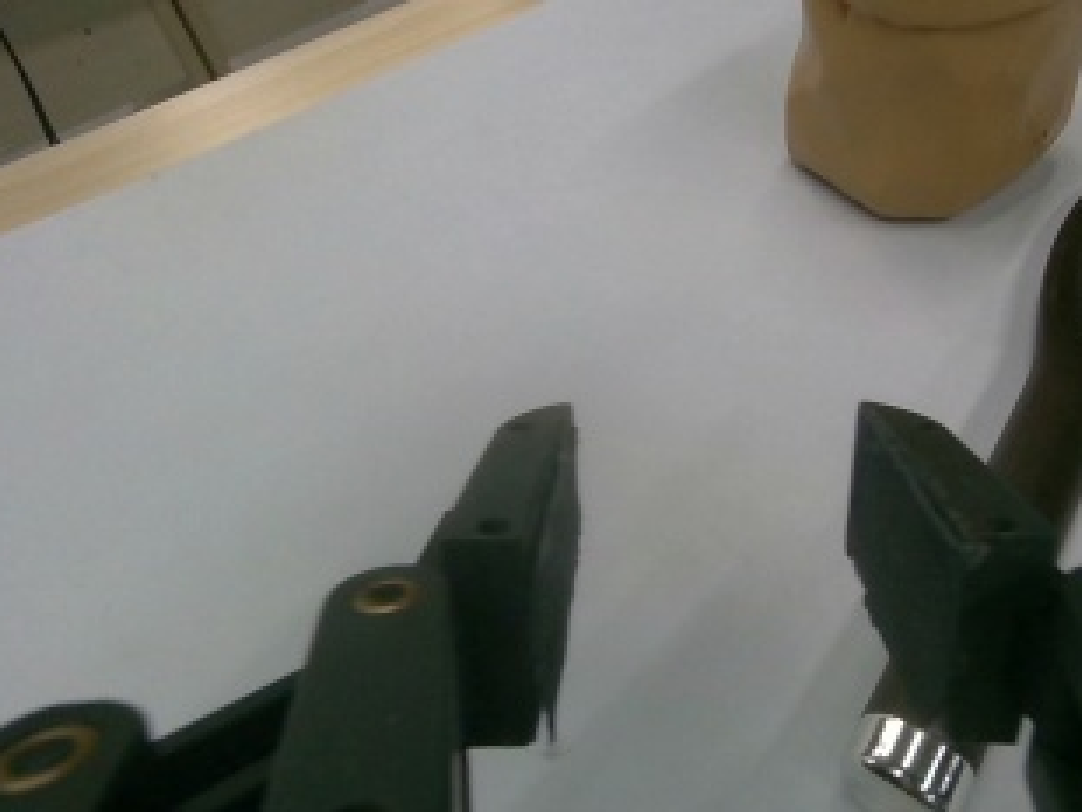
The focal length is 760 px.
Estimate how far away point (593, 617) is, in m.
0.16
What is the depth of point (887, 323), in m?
0.20
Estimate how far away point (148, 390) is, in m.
0.20
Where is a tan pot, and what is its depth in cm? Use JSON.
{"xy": [933, 78], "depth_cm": 18.8}
